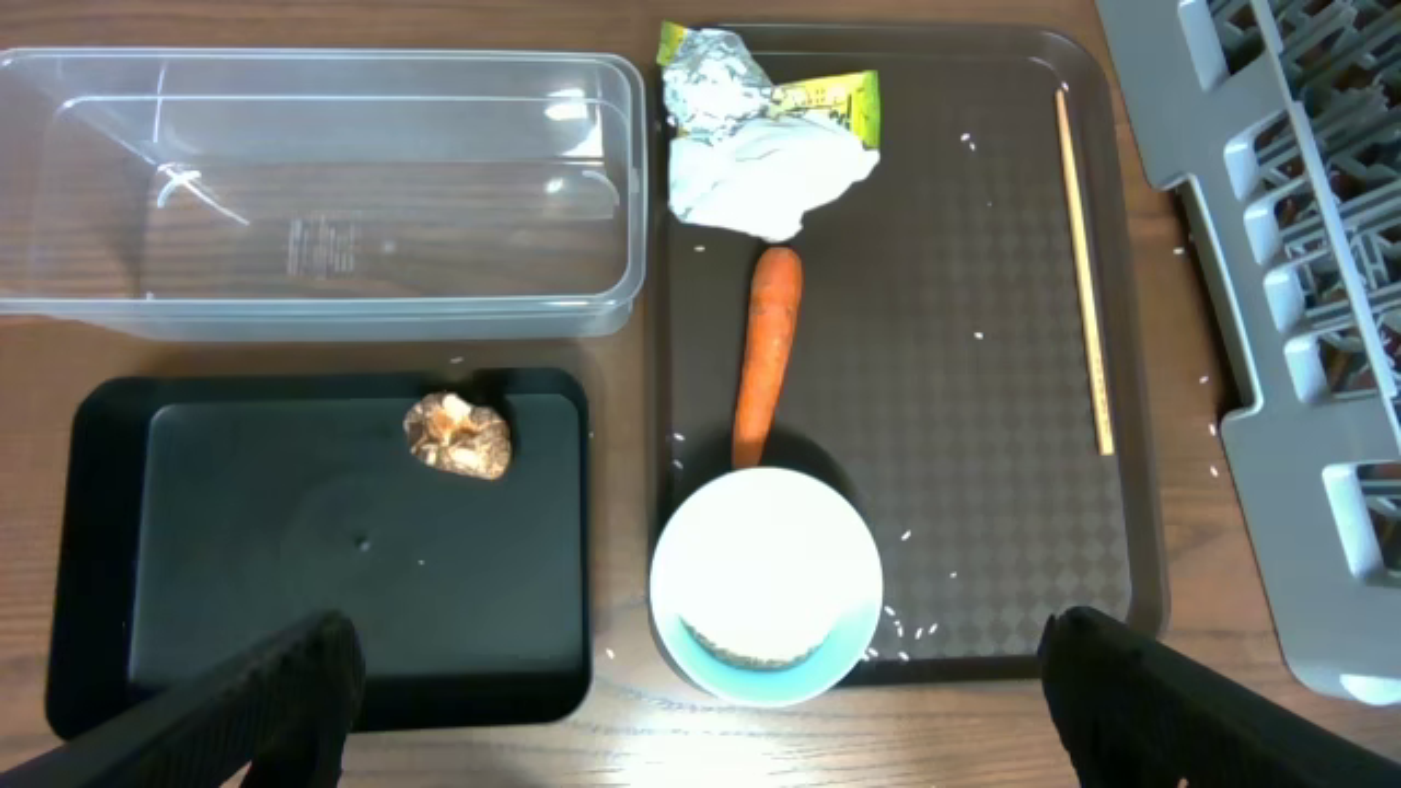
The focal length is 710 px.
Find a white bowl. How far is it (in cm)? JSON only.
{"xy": [751, 500], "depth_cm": 37.4}
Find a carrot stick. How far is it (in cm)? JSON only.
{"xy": [776, 292], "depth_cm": 41.1}
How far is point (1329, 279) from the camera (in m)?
0.367
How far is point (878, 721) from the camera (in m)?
0.401
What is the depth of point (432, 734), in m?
0.387
